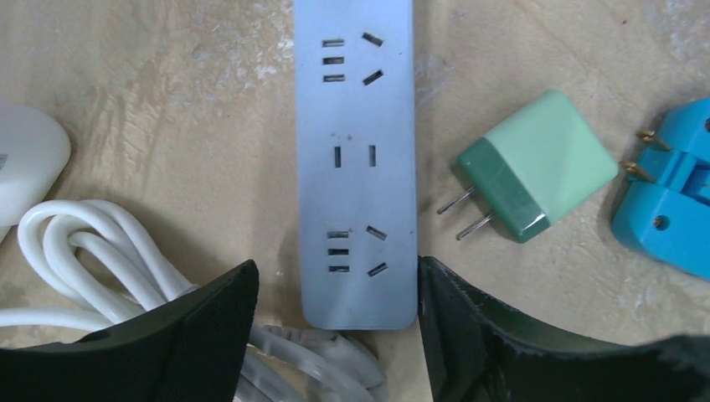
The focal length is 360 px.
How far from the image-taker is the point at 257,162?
0.16 meters

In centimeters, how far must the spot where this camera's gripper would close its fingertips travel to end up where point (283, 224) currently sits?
3.4

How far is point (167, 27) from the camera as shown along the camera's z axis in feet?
0.54

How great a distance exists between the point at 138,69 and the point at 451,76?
143 millimetres

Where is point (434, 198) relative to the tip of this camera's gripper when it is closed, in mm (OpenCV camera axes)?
(40, -27, 9)

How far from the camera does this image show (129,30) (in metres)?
0.17

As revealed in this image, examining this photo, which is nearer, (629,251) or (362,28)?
(362,28)

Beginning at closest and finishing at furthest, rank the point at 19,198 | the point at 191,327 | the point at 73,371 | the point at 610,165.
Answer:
the point at 73,371 < the point at 191,327 < the point at 610,165 < the point at 19,198

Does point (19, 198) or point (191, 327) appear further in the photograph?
point (19, 198)

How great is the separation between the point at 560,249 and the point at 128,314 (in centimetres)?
18.5

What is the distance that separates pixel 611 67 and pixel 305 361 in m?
0.17

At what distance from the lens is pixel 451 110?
0.507 feet

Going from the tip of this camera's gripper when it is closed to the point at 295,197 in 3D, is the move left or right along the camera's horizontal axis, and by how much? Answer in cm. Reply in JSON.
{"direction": "left", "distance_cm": 2.1}

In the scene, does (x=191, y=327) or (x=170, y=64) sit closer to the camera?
(x=191, y=327)

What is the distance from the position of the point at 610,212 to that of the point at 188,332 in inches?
6.42

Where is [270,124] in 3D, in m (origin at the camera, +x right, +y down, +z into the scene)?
(-0.040, -0.036, 0.161)

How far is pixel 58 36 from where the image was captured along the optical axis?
0.552 ft

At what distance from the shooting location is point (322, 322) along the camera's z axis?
135 millimetres

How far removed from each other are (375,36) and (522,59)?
0.223 ft

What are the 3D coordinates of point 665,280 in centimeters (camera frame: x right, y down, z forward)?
(12.9, 3.2, 15.0)

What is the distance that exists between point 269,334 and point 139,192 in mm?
95

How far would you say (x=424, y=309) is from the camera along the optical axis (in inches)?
5.04

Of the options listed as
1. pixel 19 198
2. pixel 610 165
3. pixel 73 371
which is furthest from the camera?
pixel 19 198

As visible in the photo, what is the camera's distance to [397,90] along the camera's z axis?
0.13 m

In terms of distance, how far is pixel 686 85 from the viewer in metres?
0.15

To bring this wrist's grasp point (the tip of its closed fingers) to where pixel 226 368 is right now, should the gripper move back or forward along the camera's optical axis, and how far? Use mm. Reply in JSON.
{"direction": "back", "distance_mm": 41}

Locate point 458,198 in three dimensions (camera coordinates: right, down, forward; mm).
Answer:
(40, -2, 146)
